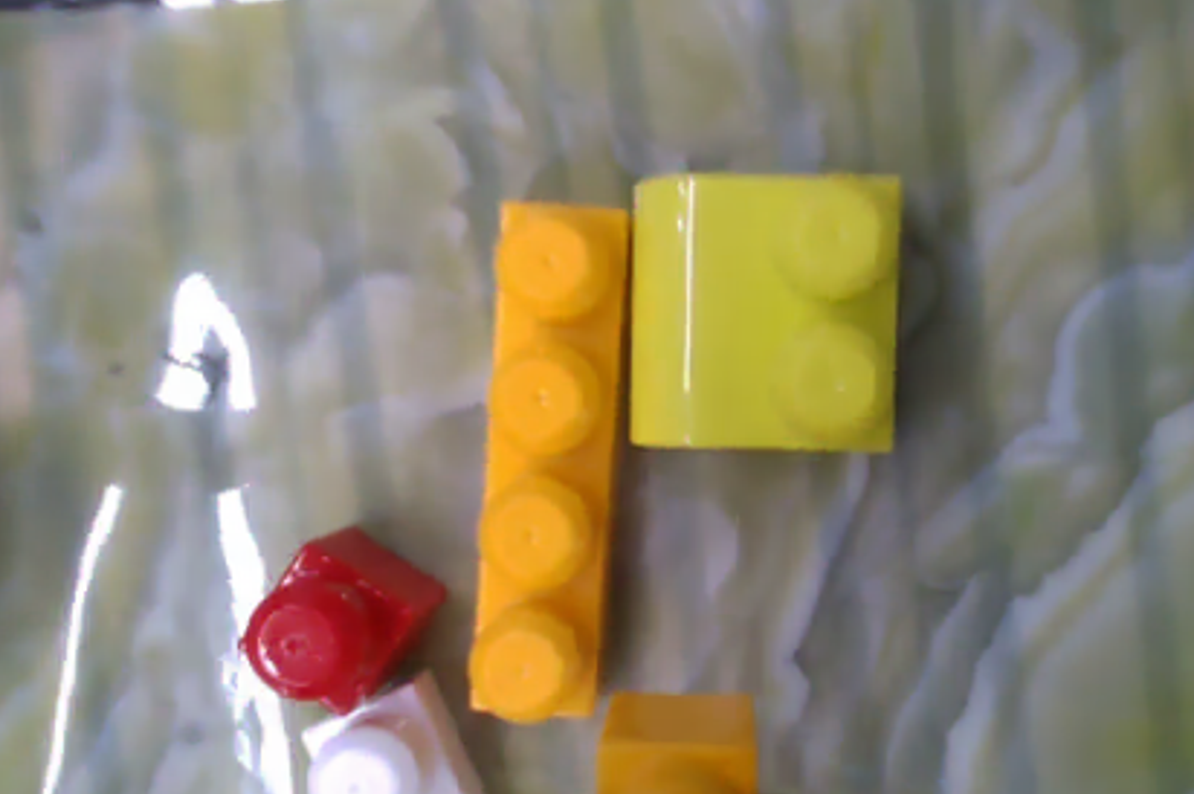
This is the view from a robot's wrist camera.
If the picture were reflected across its vertical centre line, is the yellow block @ (766,314) then to the right or left of the long orange-yellow brick @ (543,462)? -> left
To keep the yellow block @ (766,314) from colliding with the long orange-yellow brick @ (543,462), which sideways direction in the image should it not be moved, left or right? -> left
Scanning the photo from top to bottom, do you reach the long orange-yellow brick @ (543,462) after the yellow block @ (766,314)? -> yes
